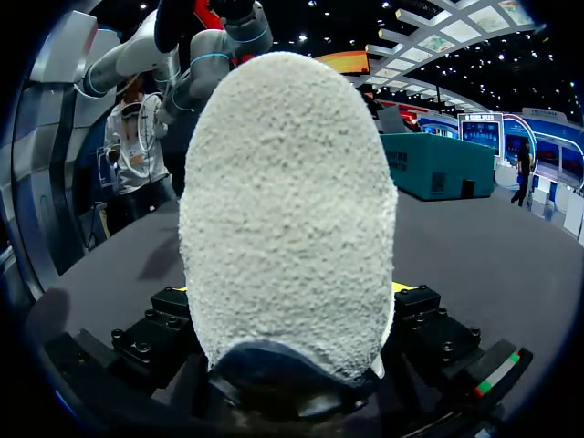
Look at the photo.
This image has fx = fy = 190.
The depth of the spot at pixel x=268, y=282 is 4.4 cm.
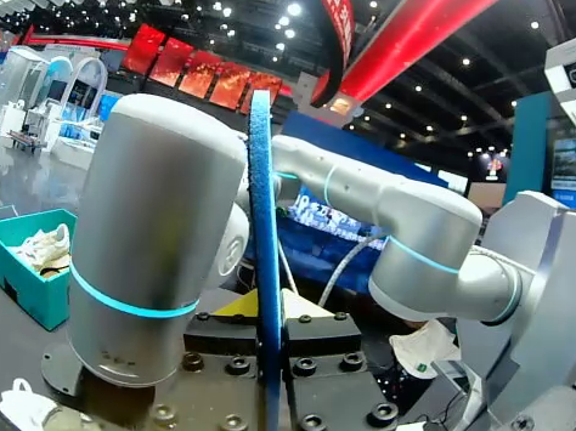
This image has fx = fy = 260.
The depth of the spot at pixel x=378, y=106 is 709.2 cm.
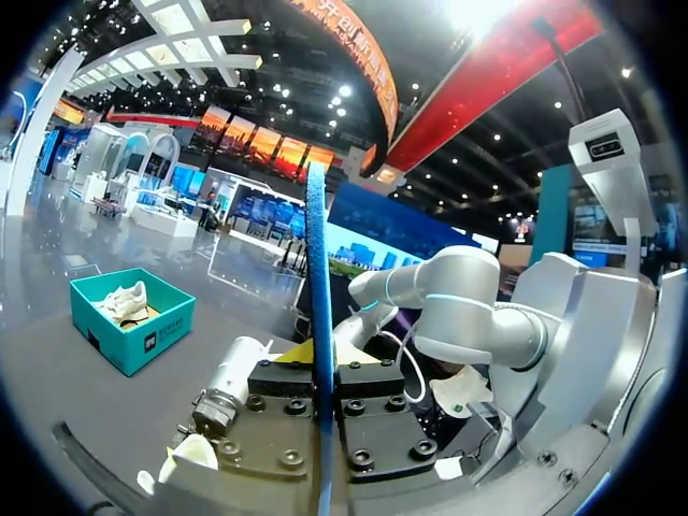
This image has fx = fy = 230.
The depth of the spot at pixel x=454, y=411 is 133.7 cm.
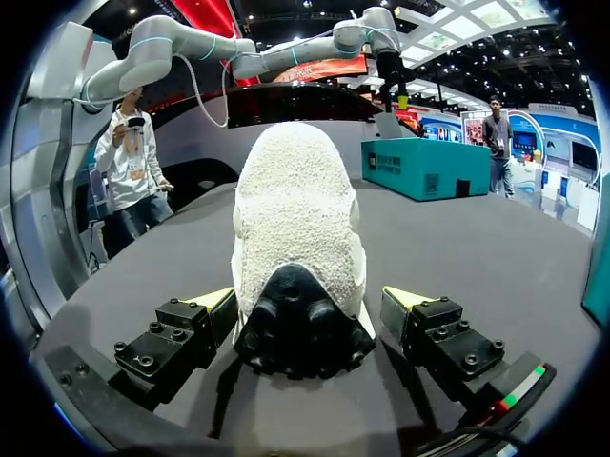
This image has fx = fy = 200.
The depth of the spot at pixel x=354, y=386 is 8.2 cm.
